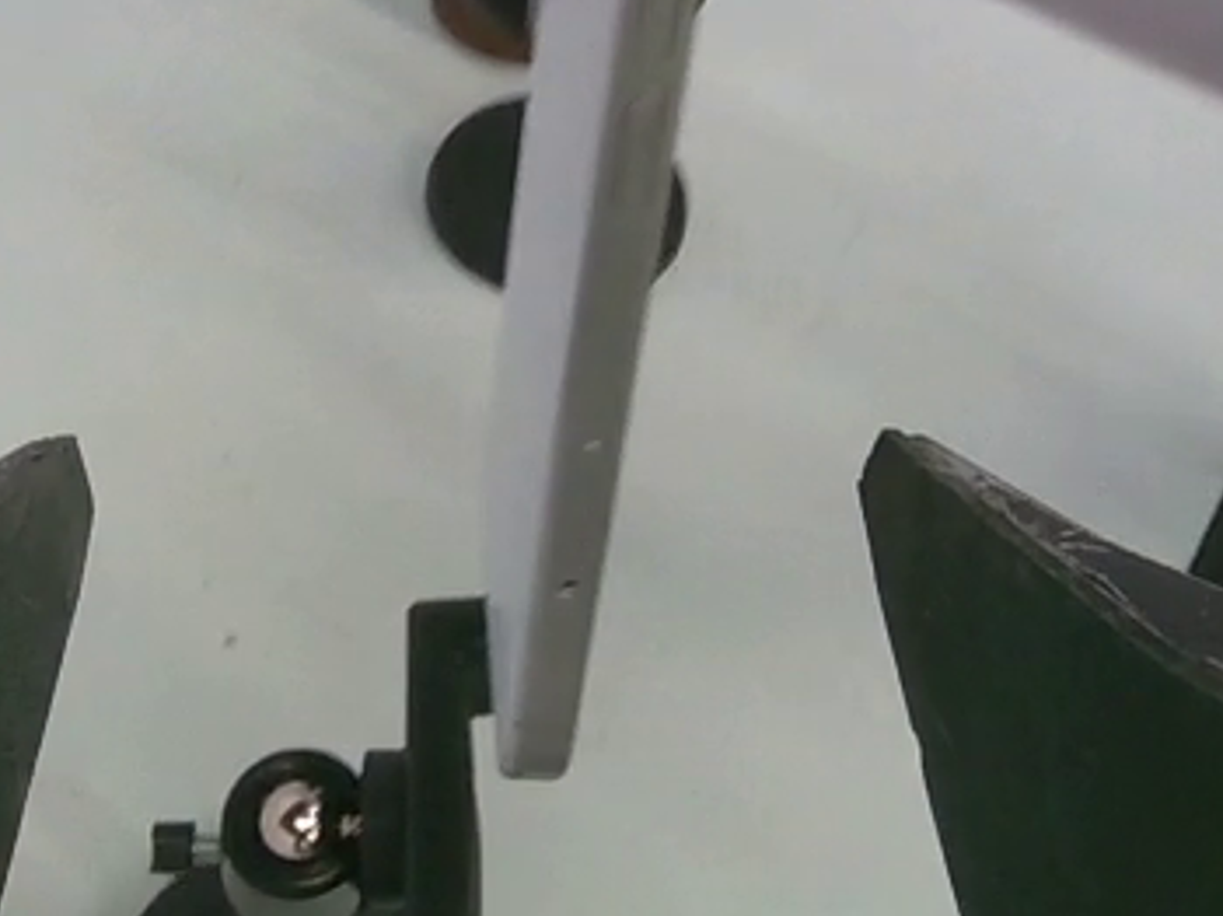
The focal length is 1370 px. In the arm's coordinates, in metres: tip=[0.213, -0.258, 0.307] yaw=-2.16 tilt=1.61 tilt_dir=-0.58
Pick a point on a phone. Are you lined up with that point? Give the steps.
Phone: at (588, 344)
Going straight down, the gripper lands at: (430, 827)
Error right in the image ≈ 0.010 m
Error up in the image ≈ 0.001 m
Image right, in the arm's axes = (cos(yaw), sin(yaw)) = (cos(-2.16), sin(-2.16)) = (-0.556, -0.831)
Image up, in the arm's axes = (-sin(yaw), cos(yaw)) = (0.831, -0.556)
Move = error right × image right + error up × image up = 0.010 × (-0.556, -0.831) + 0.001 × (0.831, -0.556) = (-0.005, -0.009) m
Goal = tip + move = (0.213, -0.258) + (-0.005, -0.009) = (0.208, -0.267) m
Distance to move = √((-0.005)² + (-0.009)²) = 0.010 m
Lined up (within 0.02 m)? 0.010 < 0.02, so yes
